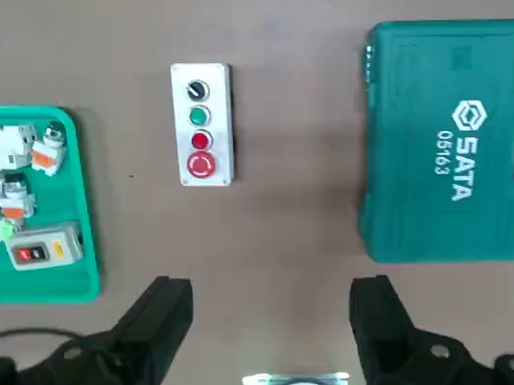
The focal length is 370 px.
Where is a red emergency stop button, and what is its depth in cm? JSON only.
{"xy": [201, 162], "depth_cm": 50.7}
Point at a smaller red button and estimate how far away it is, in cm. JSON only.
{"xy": [201, 138], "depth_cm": 50.3}
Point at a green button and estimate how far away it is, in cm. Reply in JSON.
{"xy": [199, 114], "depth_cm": 49.5}
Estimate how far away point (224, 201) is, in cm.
61.0
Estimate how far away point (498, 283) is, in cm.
64.8
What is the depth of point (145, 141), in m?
0.583
